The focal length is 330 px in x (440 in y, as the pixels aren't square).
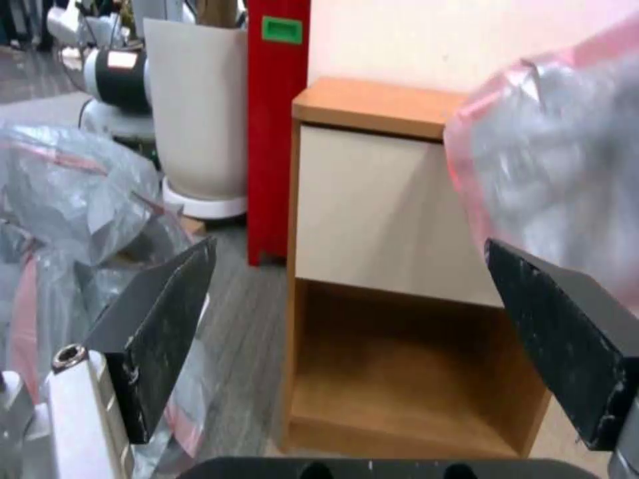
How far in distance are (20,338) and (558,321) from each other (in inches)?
22.87

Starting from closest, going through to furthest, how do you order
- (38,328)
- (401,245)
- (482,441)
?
(401,245), (38,328), (482,441)

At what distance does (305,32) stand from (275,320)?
53.1cm

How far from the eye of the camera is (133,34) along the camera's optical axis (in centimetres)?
156.1

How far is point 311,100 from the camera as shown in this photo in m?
0.385

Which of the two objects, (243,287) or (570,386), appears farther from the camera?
(243,287)

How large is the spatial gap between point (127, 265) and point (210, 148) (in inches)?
17.93

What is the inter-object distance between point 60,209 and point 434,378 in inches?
28.96

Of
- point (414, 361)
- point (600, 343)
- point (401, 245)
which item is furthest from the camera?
point (414, 361)

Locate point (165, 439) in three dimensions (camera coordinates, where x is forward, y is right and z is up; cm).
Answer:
(50.9, -23.9, -23.7)

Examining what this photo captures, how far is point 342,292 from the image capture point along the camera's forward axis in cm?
79.5

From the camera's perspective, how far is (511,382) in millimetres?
560

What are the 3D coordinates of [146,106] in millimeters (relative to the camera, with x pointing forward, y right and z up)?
(1287, -678, 384)

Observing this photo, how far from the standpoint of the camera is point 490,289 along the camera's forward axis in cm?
40.0

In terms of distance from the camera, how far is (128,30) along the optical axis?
1587 millimetres

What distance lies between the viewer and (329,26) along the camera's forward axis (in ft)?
2.082

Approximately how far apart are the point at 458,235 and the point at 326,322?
0.392 metres

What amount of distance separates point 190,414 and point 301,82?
614 millimetres

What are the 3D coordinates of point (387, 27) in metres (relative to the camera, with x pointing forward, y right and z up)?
(0.621, 0.128, 0.296)

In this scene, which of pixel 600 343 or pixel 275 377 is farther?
pixel 275 377

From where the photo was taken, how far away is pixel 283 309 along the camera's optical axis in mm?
856

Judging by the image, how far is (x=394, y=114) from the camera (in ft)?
1.169
